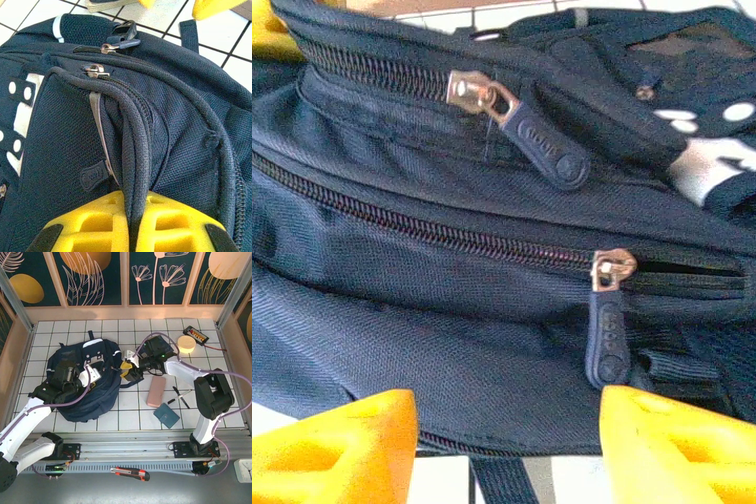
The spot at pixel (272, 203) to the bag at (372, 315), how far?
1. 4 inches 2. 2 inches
2
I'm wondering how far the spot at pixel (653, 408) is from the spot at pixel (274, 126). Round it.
5 inches
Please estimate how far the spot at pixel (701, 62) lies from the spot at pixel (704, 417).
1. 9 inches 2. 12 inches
2
